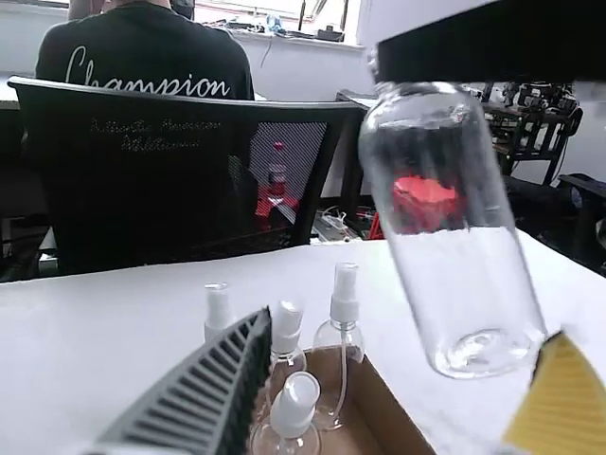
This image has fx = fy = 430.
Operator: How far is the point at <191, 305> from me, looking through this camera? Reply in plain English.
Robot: Close to 0.50 meters.
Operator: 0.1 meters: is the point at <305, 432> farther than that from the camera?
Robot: yes
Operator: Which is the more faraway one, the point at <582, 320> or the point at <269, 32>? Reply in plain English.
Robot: the point at <269, 32>
